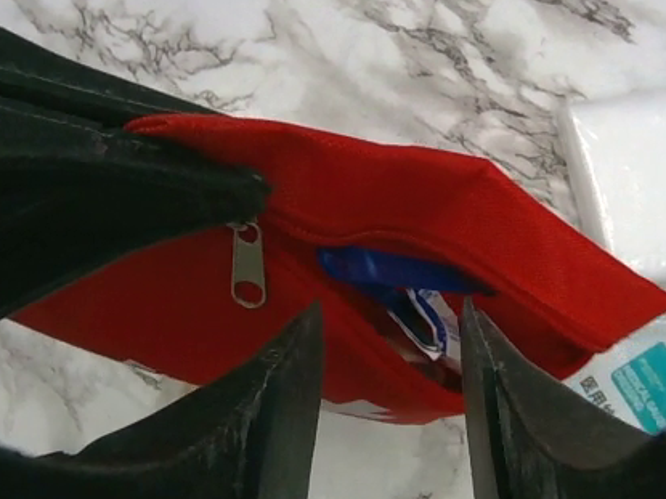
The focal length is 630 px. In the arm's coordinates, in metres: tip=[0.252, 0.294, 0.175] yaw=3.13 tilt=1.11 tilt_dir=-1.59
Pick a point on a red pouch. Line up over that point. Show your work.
Red pouch: pixel (161, 310)
Going straight down, the gripper lands at: (394, 338)
Offset right in the image ≈ -0.060 m
Offset up in the image ≈ 0.006 m
Image right, in the arm's axes = (cos(yaw), sin(yaw)) = (cos(3.13), sin(3.13)) = (-1.000, 0.012)
Image up, in the arm's axes = (-sin(yaw), cos(yaw)) = (-0.012, -1.000)
Move = offset right * image right + offset up * image up = -0.060 * (-1.000, 0.012) + 0.006 * (-0.012, -1.000) = (0.060, -0.007) m
Goal = tip + move = (0.252, 0.294) + (0.060, -0.007) = (0.312, 0.287) m
Length of the move = sqrt(0.060^2 + (-0.007)^2) = 0.060 m
Lined up to begin with (within 0.02 m)? 0.060 >= 0.02, so no
